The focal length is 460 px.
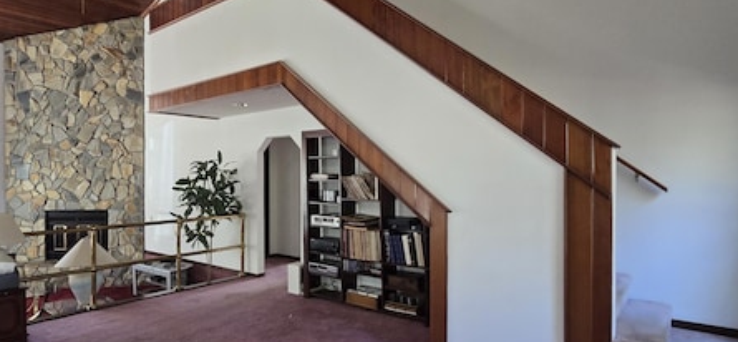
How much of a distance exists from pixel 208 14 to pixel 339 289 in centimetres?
341

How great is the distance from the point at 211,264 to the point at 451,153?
14.9 feet

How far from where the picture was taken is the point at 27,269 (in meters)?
7.04

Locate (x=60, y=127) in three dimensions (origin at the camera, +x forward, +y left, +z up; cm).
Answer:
(724, 514, 73)

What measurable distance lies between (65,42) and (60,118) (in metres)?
1.26

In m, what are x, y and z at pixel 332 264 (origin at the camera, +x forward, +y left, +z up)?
(5.13, 0.43, -1.06)

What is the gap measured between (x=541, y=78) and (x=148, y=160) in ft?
19.1

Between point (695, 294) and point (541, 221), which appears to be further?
point (695, 294)

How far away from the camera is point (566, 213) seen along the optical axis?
9.03 ft

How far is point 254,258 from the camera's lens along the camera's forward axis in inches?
240

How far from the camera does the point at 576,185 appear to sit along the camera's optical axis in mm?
2731

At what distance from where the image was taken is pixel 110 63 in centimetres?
709

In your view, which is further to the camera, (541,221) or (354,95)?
(354,95)

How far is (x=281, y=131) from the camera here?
5744 millimetres

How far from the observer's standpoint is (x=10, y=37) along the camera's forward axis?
7.38 metres

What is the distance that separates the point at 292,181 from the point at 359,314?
3745 mm

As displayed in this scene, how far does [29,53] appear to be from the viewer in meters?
7.35

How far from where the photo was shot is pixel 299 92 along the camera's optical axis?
12.7ft

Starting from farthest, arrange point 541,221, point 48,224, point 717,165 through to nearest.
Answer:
point 48,224 → point 717,165 → point 541,221

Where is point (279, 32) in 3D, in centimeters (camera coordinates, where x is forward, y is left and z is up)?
(408, 81, 123)

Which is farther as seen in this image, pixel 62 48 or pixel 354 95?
pixel 62 48

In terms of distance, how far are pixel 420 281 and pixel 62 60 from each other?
271 inches

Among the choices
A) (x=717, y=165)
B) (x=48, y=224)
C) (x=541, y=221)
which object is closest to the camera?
(x=541, y=221)
